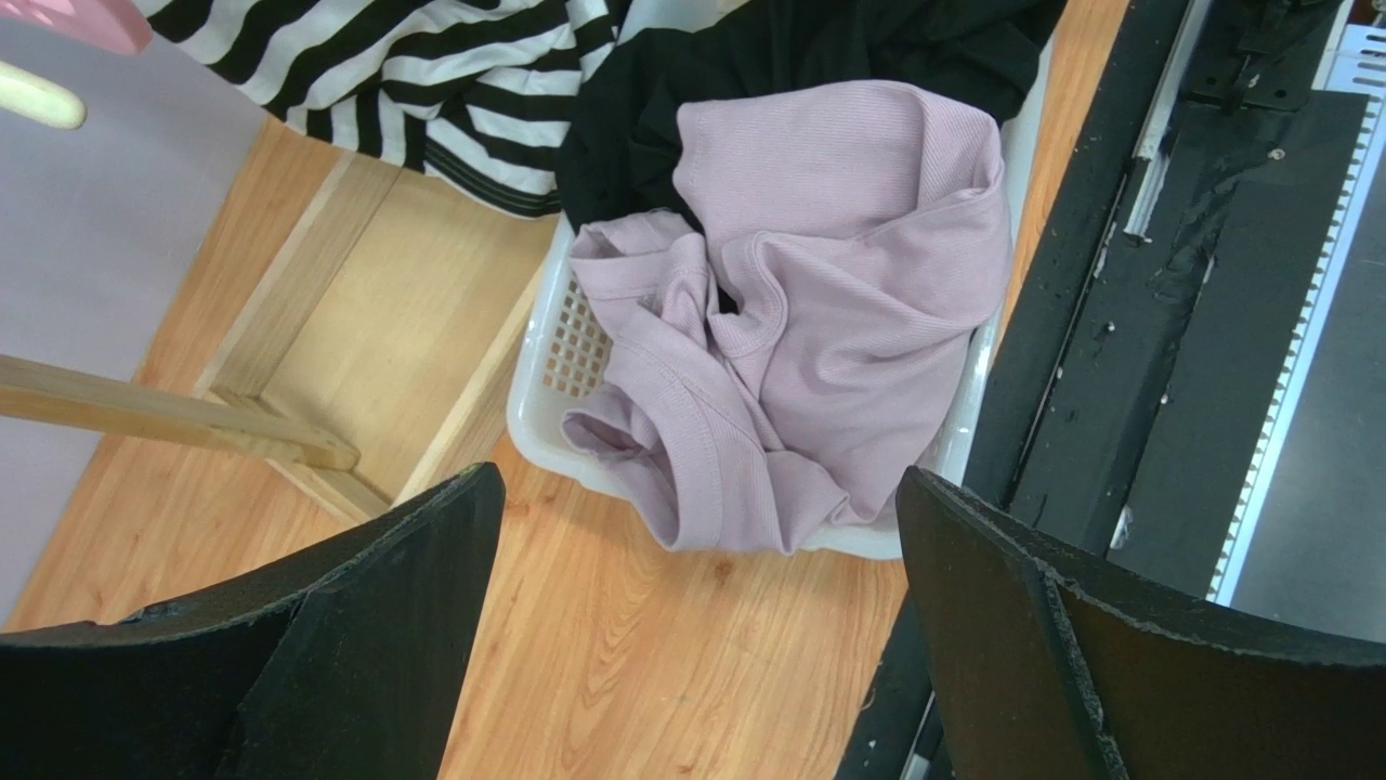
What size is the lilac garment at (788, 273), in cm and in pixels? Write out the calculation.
Physical span ≈ 22.7 cm
Opposite edges: (776, 550), (797, 92)
Span in pixels = √((797 − 776)² + (550 − 92)²) = 458 px
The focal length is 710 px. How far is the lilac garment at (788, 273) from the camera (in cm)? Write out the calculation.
Depth = focal length × physical span / span in pixels = 710 × 22.7 / 458 = 35.2 cm
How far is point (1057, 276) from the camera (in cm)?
47.4
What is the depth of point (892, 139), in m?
0.336
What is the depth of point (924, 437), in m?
0.347
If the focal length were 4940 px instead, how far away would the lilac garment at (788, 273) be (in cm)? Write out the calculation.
Depth = focal length × physical span / span in pixels = 4940 × 22.7 / 458 = 244.8 cm
